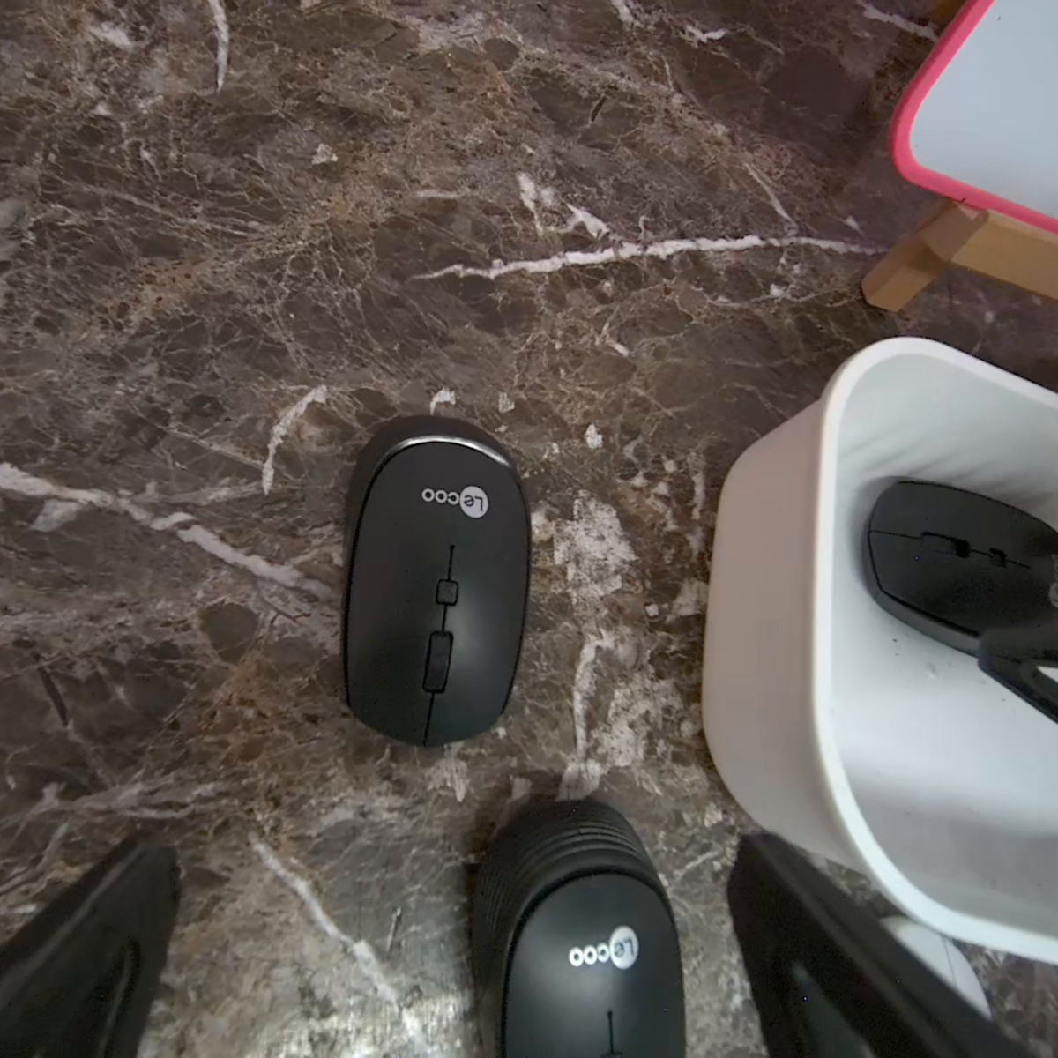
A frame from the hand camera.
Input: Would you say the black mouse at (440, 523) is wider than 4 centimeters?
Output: yes
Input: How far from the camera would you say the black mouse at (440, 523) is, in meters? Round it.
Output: 0.17
